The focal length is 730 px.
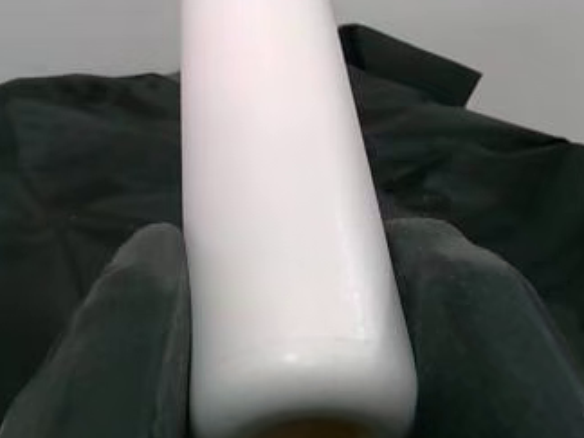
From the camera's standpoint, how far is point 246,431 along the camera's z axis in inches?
2.92

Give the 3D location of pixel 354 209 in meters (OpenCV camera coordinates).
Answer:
(0.007, -0.001, 0.085)

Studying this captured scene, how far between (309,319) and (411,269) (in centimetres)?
1.3

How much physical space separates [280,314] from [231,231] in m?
0.013

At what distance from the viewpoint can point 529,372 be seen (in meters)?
0.063

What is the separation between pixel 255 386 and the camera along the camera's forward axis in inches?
2.84

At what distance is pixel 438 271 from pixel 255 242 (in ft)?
0.064

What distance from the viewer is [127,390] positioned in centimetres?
6.1

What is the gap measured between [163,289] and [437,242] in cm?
3.0

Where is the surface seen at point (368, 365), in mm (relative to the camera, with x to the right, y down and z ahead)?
(7, 14, 72)

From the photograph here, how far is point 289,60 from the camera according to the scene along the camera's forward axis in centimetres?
10.3

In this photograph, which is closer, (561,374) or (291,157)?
(561,374)

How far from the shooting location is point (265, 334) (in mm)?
74

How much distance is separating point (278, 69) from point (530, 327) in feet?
0.166

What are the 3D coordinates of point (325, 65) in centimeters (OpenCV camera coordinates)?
(0.5, -2.2, 10.6)

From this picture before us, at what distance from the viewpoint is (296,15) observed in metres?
0.112

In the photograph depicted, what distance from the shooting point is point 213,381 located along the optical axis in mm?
74

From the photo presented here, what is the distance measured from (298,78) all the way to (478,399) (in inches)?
2.06

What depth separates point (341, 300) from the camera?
0.250ft
